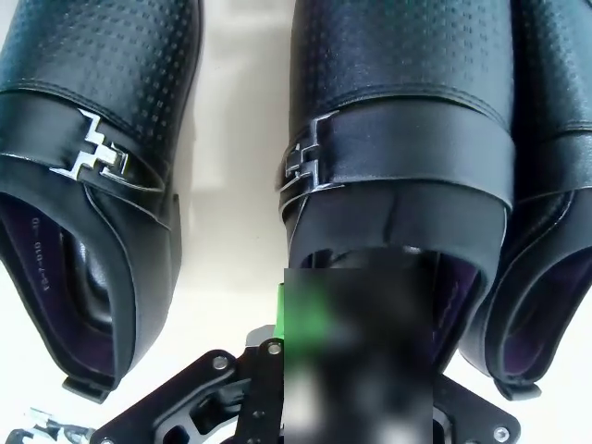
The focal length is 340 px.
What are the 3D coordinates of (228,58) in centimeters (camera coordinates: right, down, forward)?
(-3.4, -8.4, 14.7)

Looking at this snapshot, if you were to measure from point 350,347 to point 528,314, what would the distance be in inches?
5.23

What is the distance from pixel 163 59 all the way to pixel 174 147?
0.143 ft

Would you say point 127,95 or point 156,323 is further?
point 156,323

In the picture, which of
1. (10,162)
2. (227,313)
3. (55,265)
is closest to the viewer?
(10,162)

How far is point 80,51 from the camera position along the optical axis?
0.09 meters

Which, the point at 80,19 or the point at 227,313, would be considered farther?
the point at 227,313

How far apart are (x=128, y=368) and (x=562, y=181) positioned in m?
0.19

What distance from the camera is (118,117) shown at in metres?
0.10

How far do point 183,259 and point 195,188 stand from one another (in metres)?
0.05

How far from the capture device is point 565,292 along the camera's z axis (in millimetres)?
131

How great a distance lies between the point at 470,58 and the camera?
0.09m

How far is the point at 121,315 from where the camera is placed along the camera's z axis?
0.12 m

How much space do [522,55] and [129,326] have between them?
0.663 ft

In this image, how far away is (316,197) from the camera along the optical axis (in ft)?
0.32

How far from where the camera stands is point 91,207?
9.8cm

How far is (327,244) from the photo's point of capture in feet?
0.32

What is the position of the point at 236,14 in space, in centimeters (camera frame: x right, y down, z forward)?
(-2.9, -10.4, 13.6)

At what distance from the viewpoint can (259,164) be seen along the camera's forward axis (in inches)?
6.94

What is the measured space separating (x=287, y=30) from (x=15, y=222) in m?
0.15

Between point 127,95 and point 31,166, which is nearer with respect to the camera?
point 31,166

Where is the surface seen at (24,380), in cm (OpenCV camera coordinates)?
(-37.5, 20.6, 31.5)

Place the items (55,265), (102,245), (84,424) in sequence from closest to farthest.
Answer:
(102,245) < (55,265) < (84,424)
